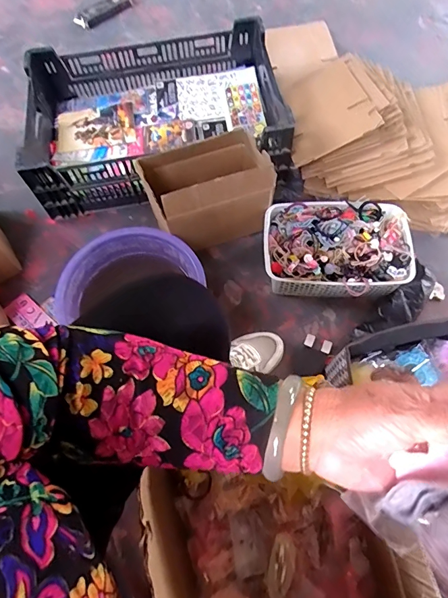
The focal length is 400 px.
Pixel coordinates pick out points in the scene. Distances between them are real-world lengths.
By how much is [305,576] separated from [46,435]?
52.8 centimetres

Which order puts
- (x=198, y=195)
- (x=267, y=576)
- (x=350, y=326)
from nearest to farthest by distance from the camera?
1. (x=267, y=576)
2. (x=198, y=195)
3. (x=350, y=326)

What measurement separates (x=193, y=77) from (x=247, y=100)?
0.184 meters

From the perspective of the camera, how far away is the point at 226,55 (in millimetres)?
1066

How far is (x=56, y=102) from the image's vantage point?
1051 millimetres

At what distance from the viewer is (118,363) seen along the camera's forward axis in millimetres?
291

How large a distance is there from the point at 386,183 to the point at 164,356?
797mm

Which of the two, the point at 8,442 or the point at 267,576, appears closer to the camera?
the point at 8,442

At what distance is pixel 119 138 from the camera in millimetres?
1005

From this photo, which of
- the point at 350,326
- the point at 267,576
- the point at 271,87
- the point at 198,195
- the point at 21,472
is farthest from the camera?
the point at 271,87

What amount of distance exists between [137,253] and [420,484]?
0.736 m

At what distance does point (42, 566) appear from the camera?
217 mm

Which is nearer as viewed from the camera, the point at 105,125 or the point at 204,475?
the point at 204,475

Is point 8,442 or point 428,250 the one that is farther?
point 428,250

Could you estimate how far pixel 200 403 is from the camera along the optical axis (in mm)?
274

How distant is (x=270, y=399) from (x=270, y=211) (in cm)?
64.9

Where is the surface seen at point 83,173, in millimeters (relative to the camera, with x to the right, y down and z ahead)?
(-309, -277, 870)

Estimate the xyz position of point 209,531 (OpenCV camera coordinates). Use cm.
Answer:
(-2.3, 37.2, 63.2)

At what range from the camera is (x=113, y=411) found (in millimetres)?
278

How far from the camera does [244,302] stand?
0.854 metres

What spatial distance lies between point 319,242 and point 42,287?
623 mm

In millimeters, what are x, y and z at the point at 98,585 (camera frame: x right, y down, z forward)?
(-80, 181, 250)

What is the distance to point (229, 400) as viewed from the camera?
0.273 metres
